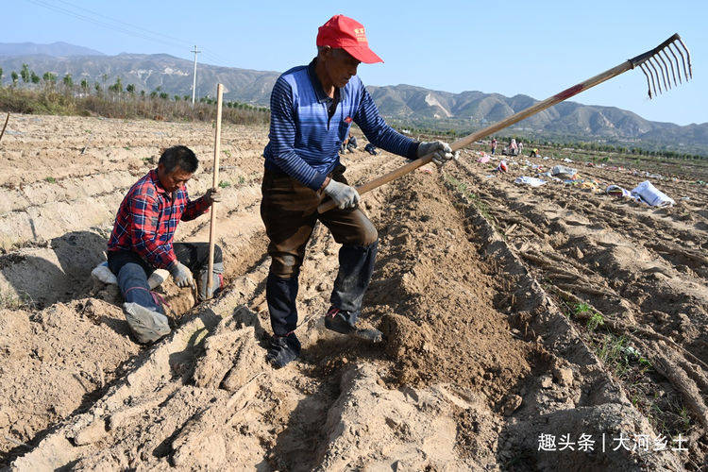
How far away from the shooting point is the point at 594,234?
7.09m

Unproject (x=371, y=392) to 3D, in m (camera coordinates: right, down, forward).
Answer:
(0.10, 0.86, 2.58)

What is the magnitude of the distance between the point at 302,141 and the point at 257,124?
41327 mm

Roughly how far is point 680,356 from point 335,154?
3025mm

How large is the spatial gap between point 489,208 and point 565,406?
6.42 meters

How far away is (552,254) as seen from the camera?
6016 mm

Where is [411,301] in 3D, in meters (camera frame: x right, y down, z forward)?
(0.47, 0.54, 3.84)

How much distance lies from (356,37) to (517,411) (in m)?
2.29

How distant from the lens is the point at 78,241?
4.93 meters

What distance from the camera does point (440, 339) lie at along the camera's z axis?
3213 millimetres

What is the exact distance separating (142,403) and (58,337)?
92 cm

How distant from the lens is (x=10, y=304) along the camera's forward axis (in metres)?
3.77

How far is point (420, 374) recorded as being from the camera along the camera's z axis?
9.50 ft

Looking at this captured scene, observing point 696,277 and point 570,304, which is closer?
point 570,304

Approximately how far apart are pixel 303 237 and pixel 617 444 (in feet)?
6.39

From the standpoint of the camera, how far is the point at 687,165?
35.0m

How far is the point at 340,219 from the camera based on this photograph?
2871 millimetres

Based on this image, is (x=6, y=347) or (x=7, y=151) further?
(x=7, y=151)

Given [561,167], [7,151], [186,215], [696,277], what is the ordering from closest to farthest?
1. [186,215]
2. [696,277]
3. [7,151]
4. [561,167]

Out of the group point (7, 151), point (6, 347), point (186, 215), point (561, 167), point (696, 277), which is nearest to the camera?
point (6, 347)

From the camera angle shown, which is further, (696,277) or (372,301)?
(696,277)

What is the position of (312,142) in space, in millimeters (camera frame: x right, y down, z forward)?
(-244, -558, 2773)

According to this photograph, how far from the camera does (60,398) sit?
269 cm
